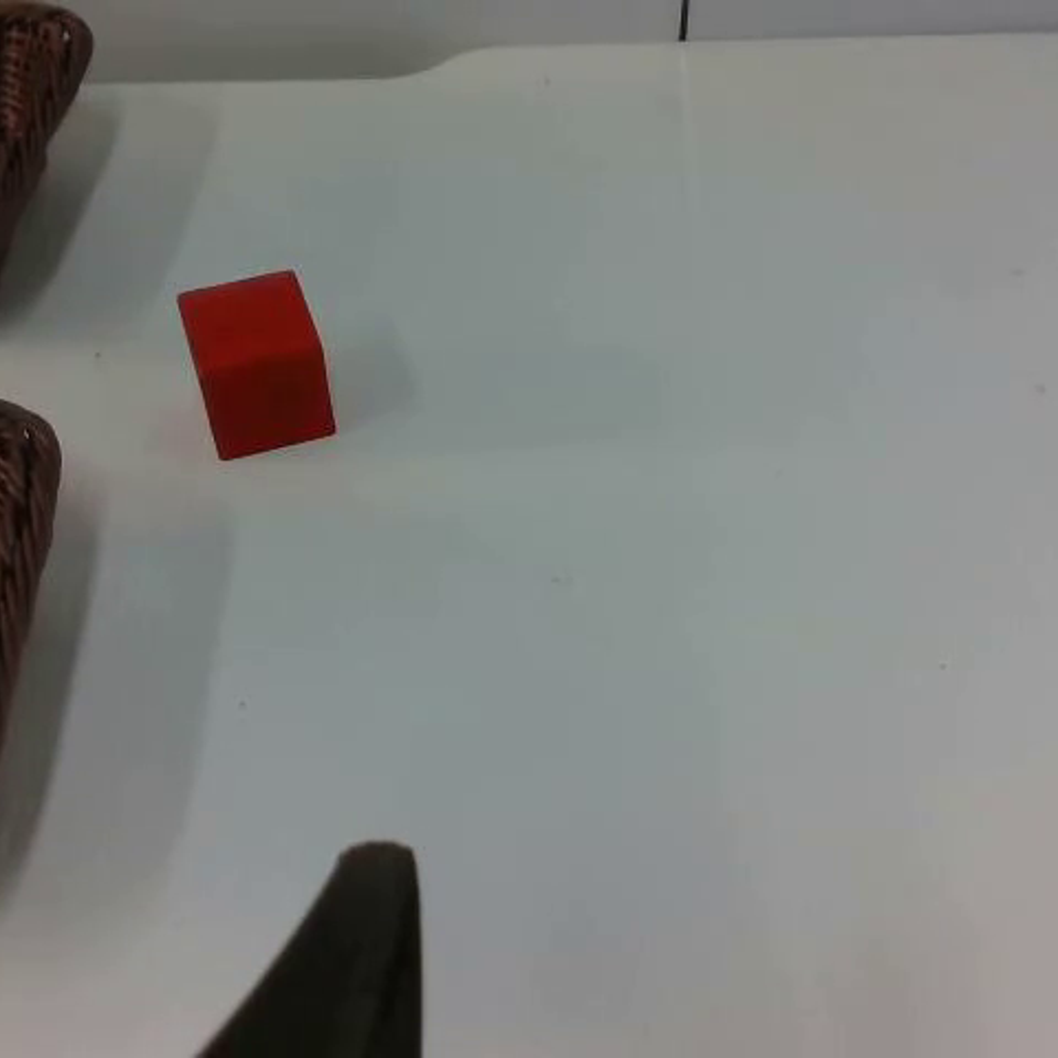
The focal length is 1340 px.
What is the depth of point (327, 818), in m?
0.437
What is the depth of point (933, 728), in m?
0.450
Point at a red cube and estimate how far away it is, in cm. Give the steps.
Pixel: (256, 364)
Edge pixels: (239, 281), (280, 447)
Span in the image = √((280 − 239)² + (447 − 281)²) = 171 px
Physical span ≈ 6.8 cm
Depth = focal length × physical span / span in the image = 1340 × 6.8 / 171 = 53.3 cm
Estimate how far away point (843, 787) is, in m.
0.437
